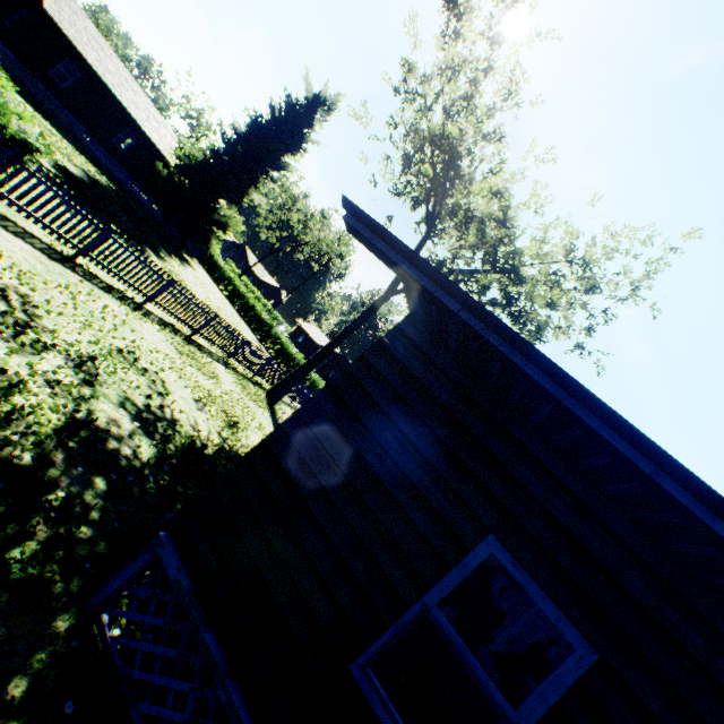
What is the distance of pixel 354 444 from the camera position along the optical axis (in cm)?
362

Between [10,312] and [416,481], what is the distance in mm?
7129

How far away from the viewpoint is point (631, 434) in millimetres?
1982

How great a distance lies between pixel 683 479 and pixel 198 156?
38766 mm

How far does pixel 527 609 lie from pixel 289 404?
15696mm

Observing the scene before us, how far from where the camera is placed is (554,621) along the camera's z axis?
2764 mm

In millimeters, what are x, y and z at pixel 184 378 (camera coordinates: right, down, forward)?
(-5158, 478, 10547)

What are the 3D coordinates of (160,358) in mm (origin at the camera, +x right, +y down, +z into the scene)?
(-5648, -111, 10125)

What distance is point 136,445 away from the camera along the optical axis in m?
6.30

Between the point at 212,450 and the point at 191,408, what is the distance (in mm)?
1460

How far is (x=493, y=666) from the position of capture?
413 inches

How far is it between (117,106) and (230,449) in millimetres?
32349

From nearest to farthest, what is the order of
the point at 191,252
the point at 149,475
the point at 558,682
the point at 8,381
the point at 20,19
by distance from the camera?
the point at 558,682
the point at 8,381
the point at 149,475
the point at 20,19
the point at 191,252

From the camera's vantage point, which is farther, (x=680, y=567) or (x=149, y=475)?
(x=149, y=475)

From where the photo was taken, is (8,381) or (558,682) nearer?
(558,682)

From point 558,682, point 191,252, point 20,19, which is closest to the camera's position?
point 558,682

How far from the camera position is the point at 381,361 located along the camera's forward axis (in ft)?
12.8

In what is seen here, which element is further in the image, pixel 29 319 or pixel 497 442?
pixel 29 319

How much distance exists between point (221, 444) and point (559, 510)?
832cm

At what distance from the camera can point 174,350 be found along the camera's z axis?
1167 centimetres

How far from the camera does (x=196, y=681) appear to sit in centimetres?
326

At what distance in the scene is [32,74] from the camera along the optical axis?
24000 mm

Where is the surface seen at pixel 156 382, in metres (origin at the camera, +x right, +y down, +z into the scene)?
(-4.98, 0.51, 8.78)
